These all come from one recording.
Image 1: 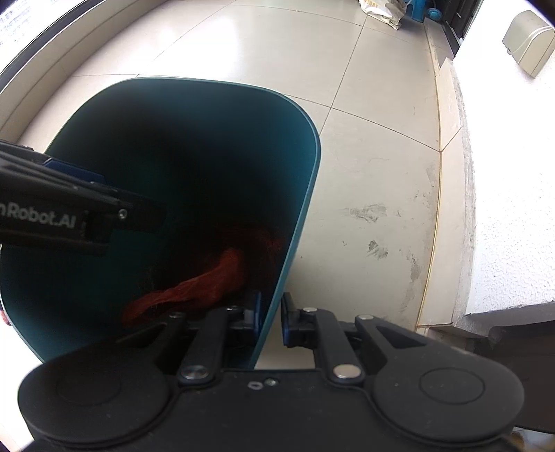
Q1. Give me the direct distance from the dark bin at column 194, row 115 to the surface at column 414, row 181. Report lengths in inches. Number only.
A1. 17.3

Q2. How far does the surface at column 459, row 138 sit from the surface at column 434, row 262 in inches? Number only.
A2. 10.1

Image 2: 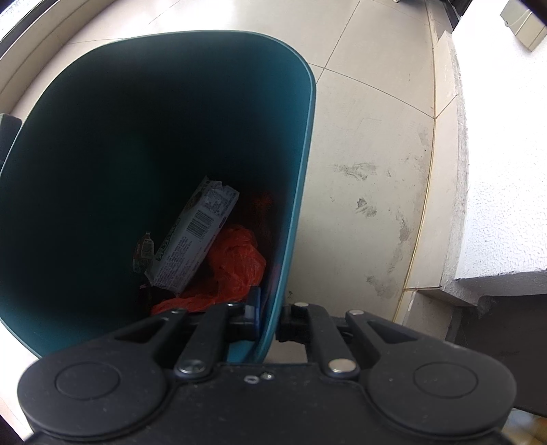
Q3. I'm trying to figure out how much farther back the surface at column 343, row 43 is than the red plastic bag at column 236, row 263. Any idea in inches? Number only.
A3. 7.1

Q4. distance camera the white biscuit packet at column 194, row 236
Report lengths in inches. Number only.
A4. 12.2

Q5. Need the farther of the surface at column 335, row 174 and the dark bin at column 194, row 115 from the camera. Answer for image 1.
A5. surface at column 335, row 174

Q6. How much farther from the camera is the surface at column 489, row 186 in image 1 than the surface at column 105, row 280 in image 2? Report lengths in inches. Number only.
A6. 2.0

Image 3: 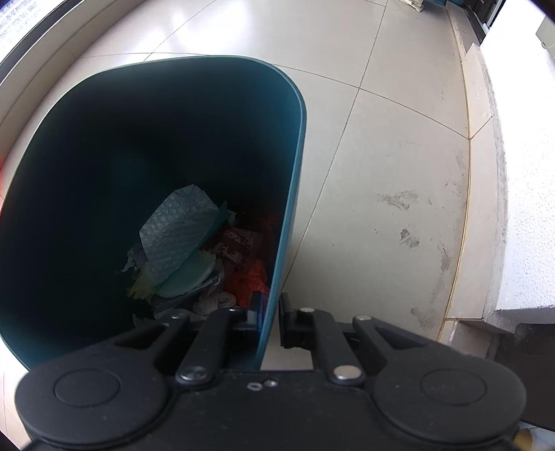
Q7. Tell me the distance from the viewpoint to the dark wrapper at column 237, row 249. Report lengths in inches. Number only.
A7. 11.7

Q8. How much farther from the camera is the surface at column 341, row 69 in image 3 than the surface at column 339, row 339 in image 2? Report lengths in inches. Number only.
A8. 17.0

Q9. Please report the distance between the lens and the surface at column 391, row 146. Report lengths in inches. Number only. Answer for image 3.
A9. 17.1

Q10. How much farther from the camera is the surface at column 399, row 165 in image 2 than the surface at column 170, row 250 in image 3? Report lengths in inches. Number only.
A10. 5.6

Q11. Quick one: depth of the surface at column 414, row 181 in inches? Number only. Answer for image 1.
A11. 17.9

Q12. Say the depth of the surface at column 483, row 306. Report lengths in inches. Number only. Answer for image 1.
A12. 9.4

